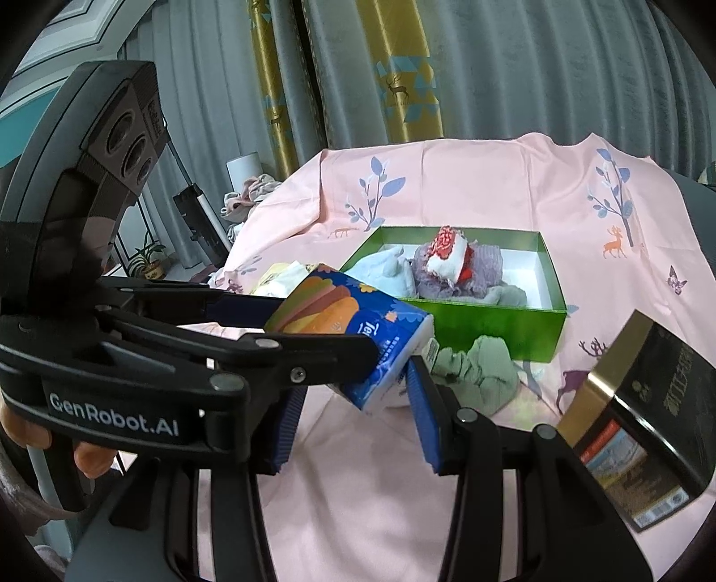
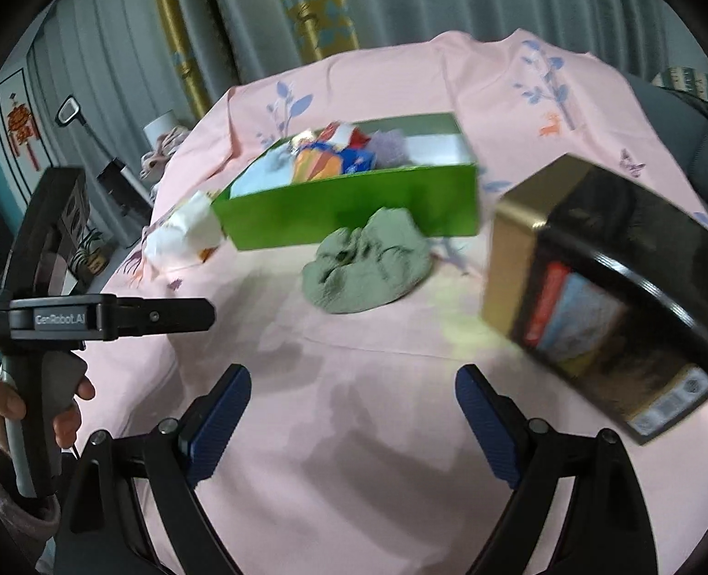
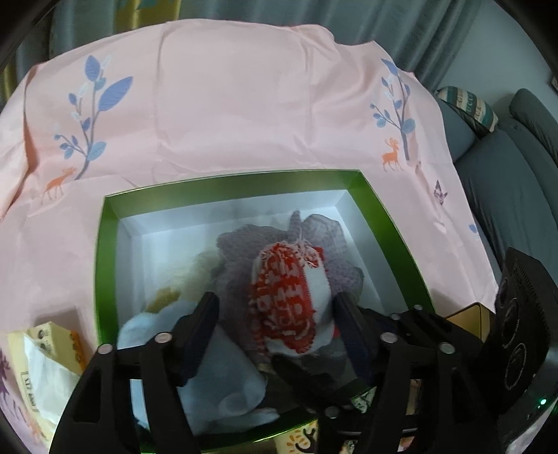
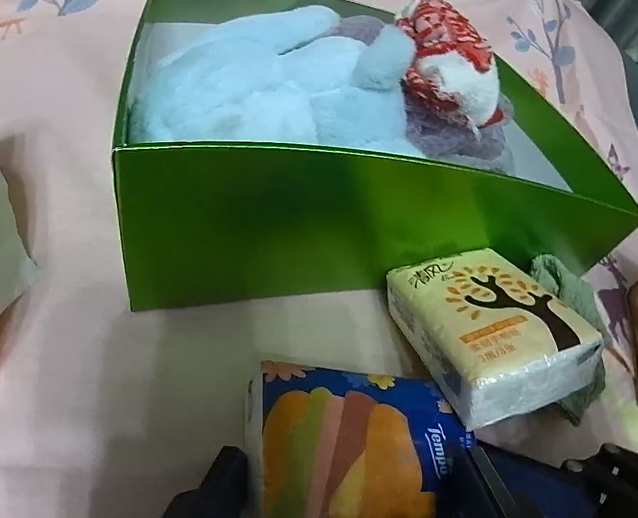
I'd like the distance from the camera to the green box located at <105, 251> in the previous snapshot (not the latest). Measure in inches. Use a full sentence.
The green box located at <105, 251> in the previous snapshot (not the latest) sits 5.0 in from the camera.
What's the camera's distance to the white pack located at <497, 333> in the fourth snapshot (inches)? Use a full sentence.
The distance from the camera to the white pack located at <497, 333> in the fourth snapshot is 4.3 in.
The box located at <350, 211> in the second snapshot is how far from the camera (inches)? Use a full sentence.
Looking through the camera, the box located at <350, 211> in the second snapshot is about 9.7 in away.
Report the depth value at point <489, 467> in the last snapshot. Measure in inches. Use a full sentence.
Point <489, 467> in the last snapshot sits 3.5 in from the camera.
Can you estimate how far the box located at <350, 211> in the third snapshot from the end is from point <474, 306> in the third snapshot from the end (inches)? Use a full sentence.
The 3D distance between point <474, 306> in the third snapshot from the end and the box located at <350, 211> in the third snapshot from the end comes to 5.3 in.
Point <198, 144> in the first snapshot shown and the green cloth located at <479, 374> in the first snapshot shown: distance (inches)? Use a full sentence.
The vector from point <198, 144> in the first snapshot shown to the green cloth located at <479, 374> in the first snapshot shown has a length of 71.5 in.
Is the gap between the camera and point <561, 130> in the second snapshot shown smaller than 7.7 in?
No
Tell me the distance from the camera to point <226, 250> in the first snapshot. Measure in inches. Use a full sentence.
From where the picture was taken, point <226, 250> in the first snapshot is about 53.8 in away.
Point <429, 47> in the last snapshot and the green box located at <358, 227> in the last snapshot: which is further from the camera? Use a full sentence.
Depth comparison of point <429, 47> in the last snapshot and the green box located at <358, 227> in the last snapshot: the farther is point <429, 47> in the last snapshot.
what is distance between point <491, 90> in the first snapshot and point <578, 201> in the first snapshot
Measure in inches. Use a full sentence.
The segment joining point <491, 90> in the first snapshot and point <578, 201> in the first snapshot has a length of 23.5 in.
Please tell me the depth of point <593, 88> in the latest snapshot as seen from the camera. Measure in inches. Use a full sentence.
Along the camera's viewing axis, point <593, 88> in the latest snapshot is 18.3 in out.
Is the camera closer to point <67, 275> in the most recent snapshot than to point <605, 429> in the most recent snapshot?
Yes
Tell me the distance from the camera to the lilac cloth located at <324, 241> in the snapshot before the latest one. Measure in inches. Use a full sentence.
Measured from the camera, the lilac cloth located at <324, 241> in the snapshot before the latest one is 6.6 in away.
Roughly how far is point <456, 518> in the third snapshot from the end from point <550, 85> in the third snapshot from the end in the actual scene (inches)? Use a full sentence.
As the crow flies, point <456, 518> in the third snapshot from the end to point <550, 85> in the third snapshot from the end is 24.5 in.
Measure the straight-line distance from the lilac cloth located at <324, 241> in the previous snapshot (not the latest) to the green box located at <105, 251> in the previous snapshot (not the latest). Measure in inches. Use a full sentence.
Taking depth into account, the lilac cloth located at <324, 241> in the previous snapshot (not the latest) and the green box located at <105, 251> in the previous snapshot (not the latest) are 7.0 in apart.
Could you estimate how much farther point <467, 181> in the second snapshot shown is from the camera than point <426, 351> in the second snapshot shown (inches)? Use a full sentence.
Point <467, 181> in the second snapshot shown is farther from the camera than point <426, 351> in the second snapshot shown by 1.1 in.
